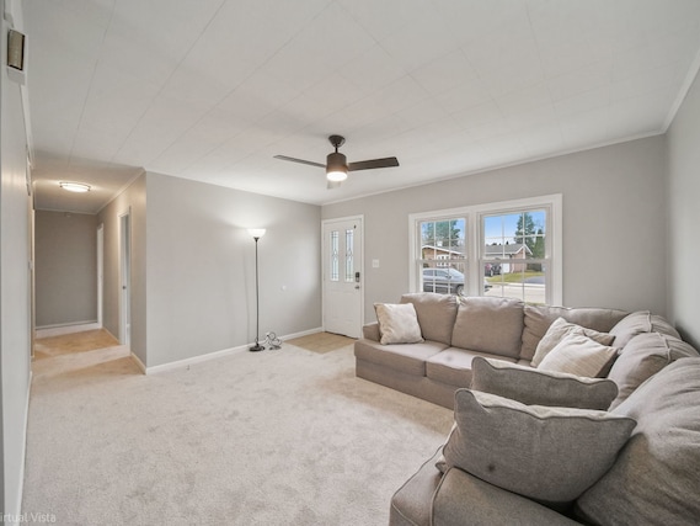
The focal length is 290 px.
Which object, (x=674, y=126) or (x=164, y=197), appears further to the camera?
(x=164, y=197)

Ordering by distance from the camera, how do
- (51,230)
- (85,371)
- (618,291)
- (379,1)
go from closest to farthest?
1. (379,1)
2. (618,291)
3. (85,371)
4. (51,230)

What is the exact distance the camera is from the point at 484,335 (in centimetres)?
294

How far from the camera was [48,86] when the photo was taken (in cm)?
200

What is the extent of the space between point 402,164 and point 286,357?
300cm

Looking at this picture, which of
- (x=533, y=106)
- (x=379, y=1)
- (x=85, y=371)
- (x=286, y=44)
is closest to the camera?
(x=379, y=1)

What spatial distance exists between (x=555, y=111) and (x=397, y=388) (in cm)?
281

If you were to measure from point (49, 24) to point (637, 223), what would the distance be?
4.40 metres

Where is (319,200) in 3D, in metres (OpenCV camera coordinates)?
(-0.54, -1.14, 5.33)

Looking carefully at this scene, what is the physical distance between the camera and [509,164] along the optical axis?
11.1 ft

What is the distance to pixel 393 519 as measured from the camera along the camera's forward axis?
37.8 inches

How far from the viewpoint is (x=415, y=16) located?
1376 mm

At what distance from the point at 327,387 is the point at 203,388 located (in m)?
1.32

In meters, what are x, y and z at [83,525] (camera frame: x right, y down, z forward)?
(-1.38, 1.36, 1.58)

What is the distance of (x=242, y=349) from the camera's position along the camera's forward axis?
4487 millimetres

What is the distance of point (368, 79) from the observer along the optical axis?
1846 mm

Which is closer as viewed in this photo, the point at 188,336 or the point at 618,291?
the point at 618,291

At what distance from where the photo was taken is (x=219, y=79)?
1.88 m

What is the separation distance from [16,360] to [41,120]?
6.50 feet

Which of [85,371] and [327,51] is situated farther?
[85,371]

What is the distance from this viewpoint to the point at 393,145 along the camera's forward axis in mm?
2894

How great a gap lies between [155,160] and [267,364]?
2.75 m

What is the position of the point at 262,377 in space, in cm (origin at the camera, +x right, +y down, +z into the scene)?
(-100, 132, 344)
